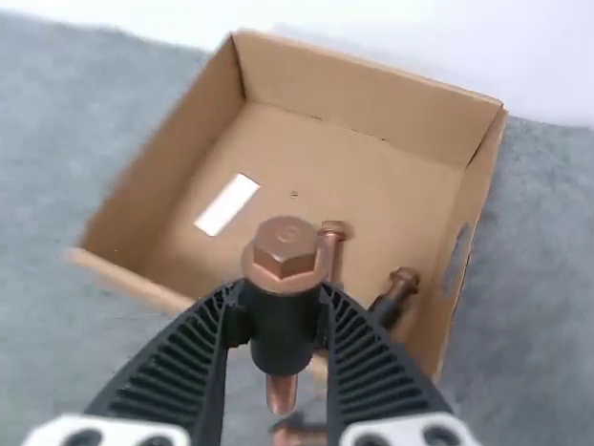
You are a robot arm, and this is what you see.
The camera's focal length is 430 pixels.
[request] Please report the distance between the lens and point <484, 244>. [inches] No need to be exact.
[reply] 12in or so.
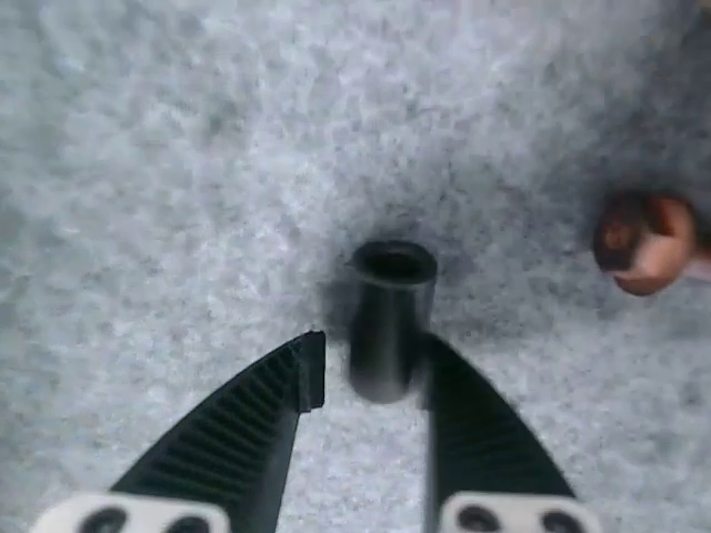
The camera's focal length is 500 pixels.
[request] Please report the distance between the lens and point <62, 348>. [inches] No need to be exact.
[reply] 5in or so.
